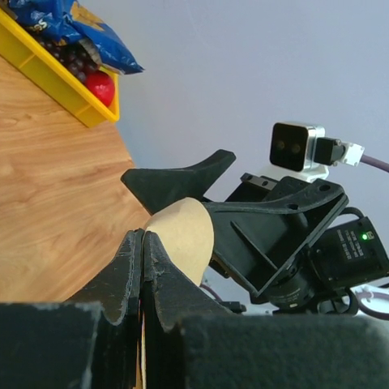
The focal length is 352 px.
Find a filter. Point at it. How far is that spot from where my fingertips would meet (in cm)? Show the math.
Where the fingertips would meet: pixel (141, 238), depth ≈ 14.9 cm
Filter: pixel (186, 236), depth ≈ 18.7 cm
Ahead = object depth - fingertip depth = 18.7 - 14.9 = 3.8 cm
Right of the fingertips ≈ 2.4 cm
Down from the fingertips ≈ 0.3 cm
Total distance = √(ahead² + right² + down²) = √(3.8² + 2.4² + 0.3²) = 4.5 cm
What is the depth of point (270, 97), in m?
0.696
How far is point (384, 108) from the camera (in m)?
0.629
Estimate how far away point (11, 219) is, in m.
0.425
